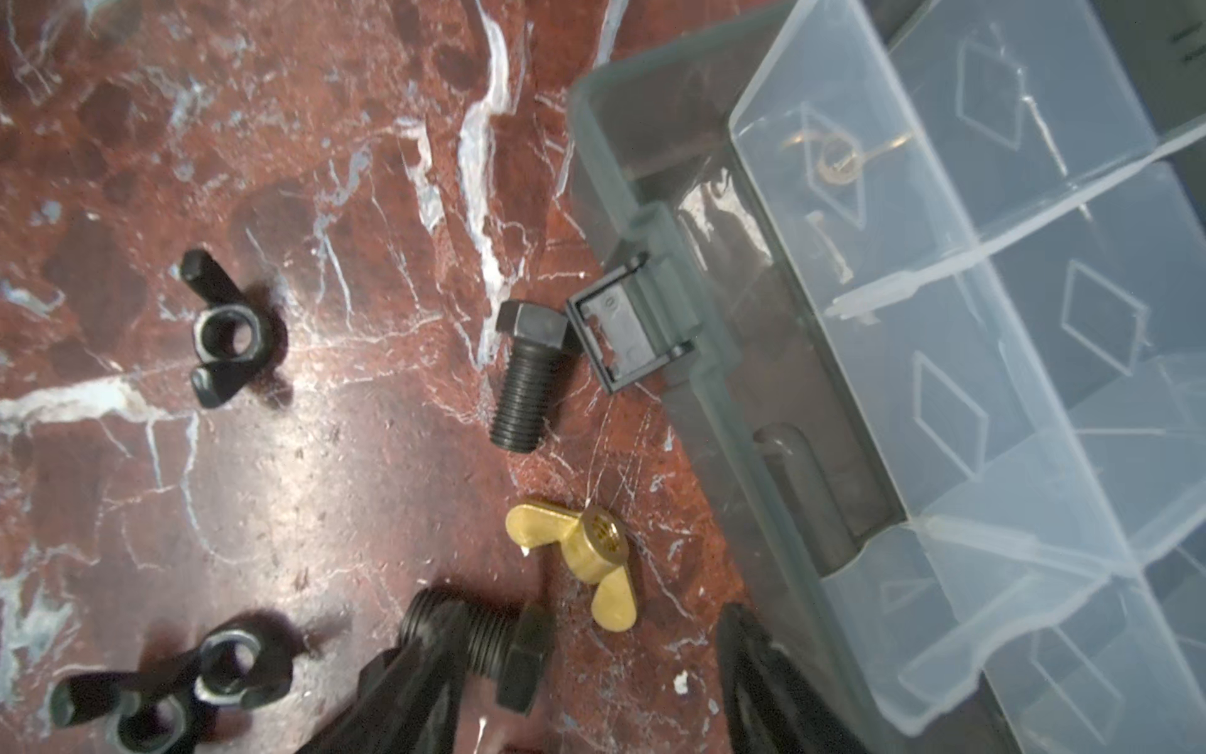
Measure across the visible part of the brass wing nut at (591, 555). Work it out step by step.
Actual span ≈ 4.1 cm
Opposite edges: (533, 498), (634, 598)
Span in pixels = √((634 − 533)² + (598 − 498)²) = 142 px
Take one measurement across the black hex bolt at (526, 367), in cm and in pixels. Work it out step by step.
Actual span ≈ 4.0 cm
Opposite edges: (503, 448), (544, 306)
Span in pixels = √((544 − 503)² + (448 − 306)²) = 148 px
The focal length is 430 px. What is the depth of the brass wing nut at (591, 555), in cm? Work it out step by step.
Depth = focal length × actual span ÷ span in pixels = 430 × 4.1 ÷ 142 = 12.4 cm
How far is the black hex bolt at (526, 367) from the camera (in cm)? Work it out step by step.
Depth = focal length × actual span ÷ span in pixels = 430 × 4.0 ÷ 148 = 11.6 cm
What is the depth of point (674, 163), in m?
0.150
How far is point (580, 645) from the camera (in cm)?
13.5
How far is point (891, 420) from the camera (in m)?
0.137
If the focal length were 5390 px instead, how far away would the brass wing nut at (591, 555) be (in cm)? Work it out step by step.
Depth = focal length × actual span ÷ span in pixels = 5390 × 4.1 ÷ 142 = 155.6 cm
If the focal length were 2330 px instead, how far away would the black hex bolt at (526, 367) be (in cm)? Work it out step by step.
Depth = focal length × actual span ÷ span in pixels = 2330 × 4.0 ÷ 148 = 63.0 cm
